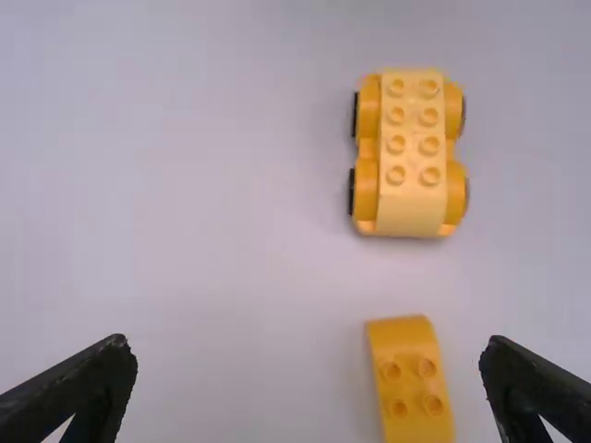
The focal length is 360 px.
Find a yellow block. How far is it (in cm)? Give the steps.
Location: (416, 408)
Edge pixels: (375, 387), (443, 376)
Span in the image = √((443 - 375)² + (387 - 376)²) = 69 px
Physical span ≈ 3.2 cm
Depth = focal length × physical span / span in the image = 360 × 3.2 / 69 = 16.7 cm
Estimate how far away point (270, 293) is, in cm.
20.7
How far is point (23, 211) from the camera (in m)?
0.234
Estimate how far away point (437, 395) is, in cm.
16.3
